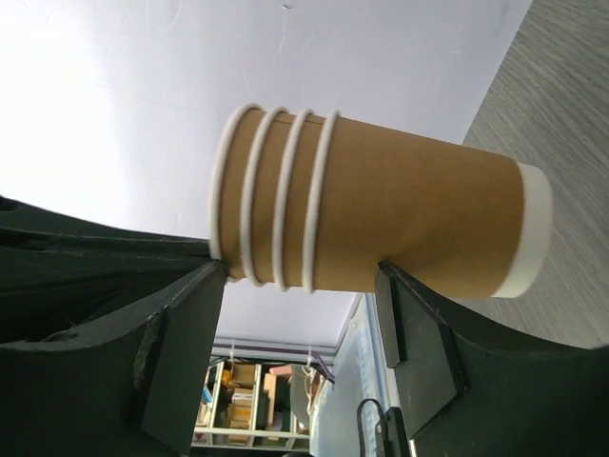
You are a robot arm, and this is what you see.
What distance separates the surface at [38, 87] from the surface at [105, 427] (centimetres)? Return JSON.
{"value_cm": 42.8}
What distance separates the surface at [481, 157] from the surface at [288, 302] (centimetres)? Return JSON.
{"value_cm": 51.8}
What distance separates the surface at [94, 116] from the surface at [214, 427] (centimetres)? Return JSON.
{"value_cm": 324.2}
